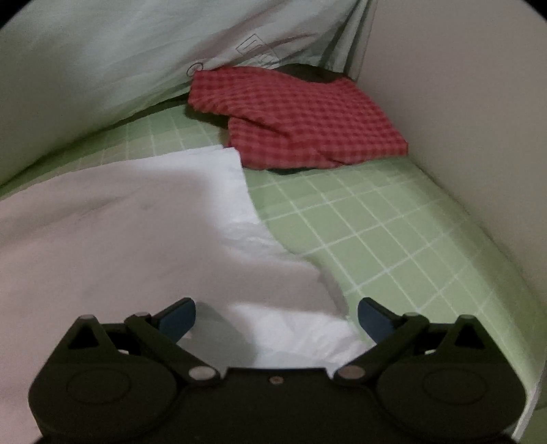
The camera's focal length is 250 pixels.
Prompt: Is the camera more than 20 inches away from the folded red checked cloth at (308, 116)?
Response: no

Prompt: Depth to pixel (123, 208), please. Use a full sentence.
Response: In camera coordinates, pixel (123, 208) has a depth of 8.7 inches.

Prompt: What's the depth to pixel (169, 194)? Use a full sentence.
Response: Pixel (169, 194) has a depth from the camera of 9.4 inches.

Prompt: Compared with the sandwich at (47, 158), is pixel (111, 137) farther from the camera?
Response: I can't find the sandwich in this picture.

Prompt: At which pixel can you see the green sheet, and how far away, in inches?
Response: (376, 232), 10.0 inches

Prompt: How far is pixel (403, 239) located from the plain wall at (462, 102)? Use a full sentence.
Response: The vector from pixel (403, 239) to the plain wall at (462, 102) has a length of 9.9 inches.

